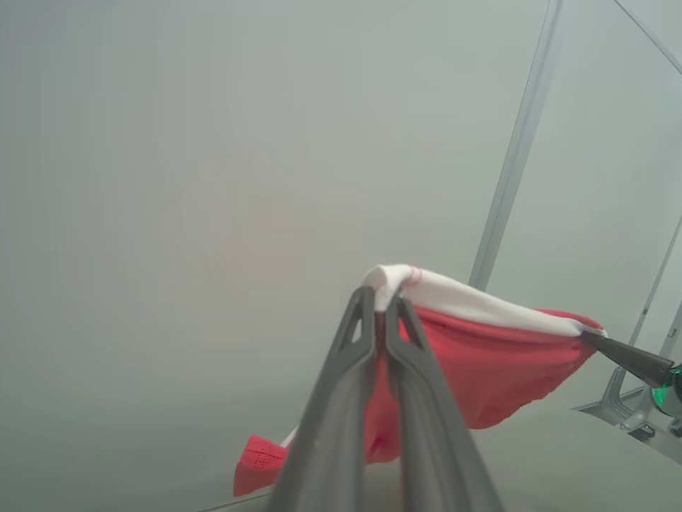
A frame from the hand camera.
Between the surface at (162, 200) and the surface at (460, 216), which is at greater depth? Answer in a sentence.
The surface at (460, 216) is further away.
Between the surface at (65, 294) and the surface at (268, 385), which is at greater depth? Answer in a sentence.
The surface at (268, 385) is further away.
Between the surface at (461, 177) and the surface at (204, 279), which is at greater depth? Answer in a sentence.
The surface at (461, 177) is further away.
